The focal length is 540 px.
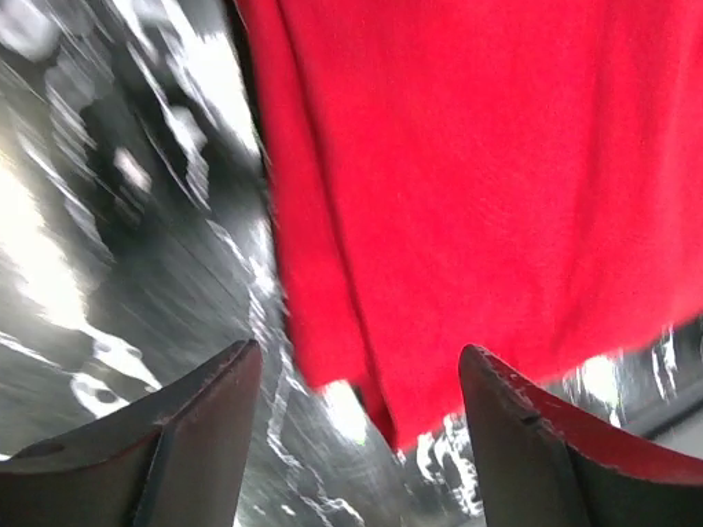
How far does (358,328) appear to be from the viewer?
0.214m

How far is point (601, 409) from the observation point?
335mm

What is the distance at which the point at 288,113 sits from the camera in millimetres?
173

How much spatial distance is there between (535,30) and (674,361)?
27.1 centimetres

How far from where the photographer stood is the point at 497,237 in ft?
0.693

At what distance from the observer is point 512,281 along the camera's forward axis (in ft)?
0.735

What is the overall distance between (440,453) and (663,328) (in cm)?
13.1

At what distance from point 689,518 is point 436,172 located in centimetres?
15.3

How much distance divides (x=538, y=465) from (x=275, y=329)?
0.146 m

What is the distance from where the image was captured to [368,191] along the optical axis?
184mm

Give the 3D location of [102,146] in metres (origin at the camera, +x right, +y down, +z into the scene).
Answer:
(-0.076, -0.036, 0.167)

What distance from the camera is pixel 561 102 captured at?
19.3 centimetres

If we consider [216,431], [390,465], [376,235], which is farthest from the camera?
[390,465]

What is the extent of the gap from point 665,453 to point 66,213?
171mm

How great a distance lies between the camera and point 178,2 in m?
0.161

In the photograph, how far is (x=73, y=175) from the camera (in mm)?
167

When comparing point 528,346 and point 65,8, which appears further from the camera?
point 528,346

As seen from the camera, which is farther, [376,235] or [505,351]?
[505,351]

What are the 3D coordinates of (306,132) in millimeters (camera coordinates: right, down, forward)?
(-15, -42, 177)

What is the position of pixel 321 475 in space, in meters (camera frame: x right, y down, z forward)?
(-0.015, 0.104, 0.258)

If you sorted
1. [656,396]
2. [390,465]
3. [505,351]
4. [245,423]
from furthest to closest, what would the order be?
1. [656,396]
2. [390,465]
3. [505,351]
4. [245,423]

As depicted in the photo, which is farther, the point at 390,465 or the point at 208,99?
the point at 390,465

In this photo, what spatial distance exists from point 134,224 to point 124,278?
2.0cm
